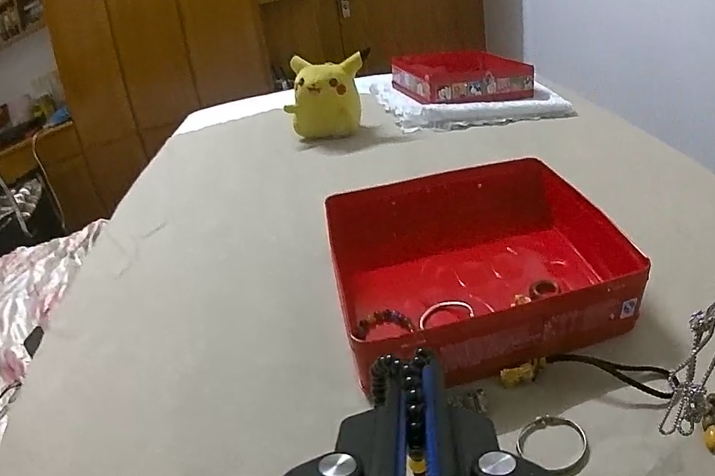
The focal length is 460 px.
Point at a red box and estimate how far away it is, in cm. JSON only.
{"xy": [473, 235], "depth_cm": 51.2}
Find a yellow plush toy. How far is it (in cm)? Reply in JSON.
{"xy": [323, 93], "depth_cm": 74.7}
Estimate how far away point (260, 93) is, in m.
2.080
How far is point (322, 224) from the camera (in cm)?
56.3
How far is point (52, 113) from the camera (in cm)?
208.7
